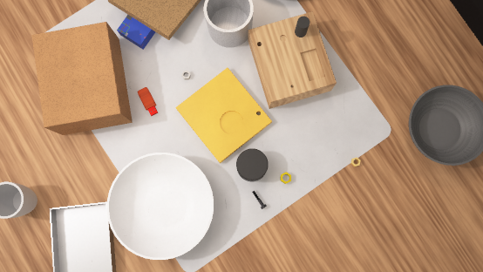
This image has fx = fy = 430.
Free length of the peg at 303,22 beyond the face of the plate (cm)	3.4
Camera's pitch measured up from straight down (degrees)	10
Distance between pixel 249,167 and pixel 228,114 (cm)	9.6
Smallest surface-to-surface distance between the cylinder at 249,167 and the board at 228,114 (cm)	1.1
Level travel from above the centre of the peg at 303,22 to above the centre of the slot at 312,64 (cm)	5.5
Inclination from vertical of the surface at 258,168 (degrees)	90
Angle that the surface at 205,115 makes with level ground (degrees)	0
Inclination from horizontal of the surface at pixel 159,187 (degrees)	1
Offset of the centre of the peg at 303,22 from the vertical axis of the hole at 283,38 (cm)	2.9
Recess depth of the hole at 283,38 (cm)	0.3
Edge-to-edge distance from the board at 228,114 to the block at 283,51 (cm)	1.1
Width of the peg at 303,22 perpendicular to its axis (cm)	1.8
